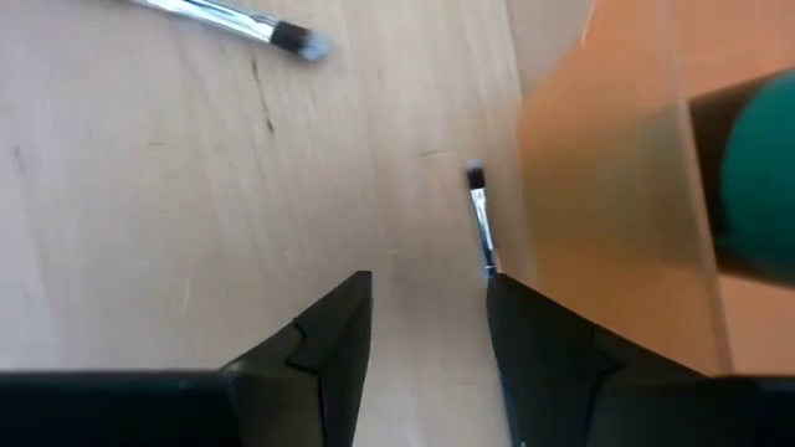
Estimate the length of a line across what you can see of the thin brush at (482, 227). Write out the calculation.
Actual size: about 3.0 cm
Edge pixels: (473, 160), (490, 275)
Size in the image = sqrt((490 - 473)^2 + (275 - 160)^2) = 116 px
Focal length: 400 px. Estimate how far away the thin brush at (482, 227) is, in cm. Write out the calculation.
Depth = focal length * actual size / size in the image = 400 * 3.0 / 116 = 10.3 cm
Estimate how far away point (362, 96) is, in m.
0.099
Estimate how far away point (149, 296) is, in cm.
9.7
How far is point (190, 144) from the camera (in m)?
0.095
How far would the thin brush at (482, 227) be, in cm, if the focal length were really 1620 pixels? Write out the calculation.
Depth = focal length * actual size / size in the image = 1620 * 3.0 / 116 = 41.9 cm
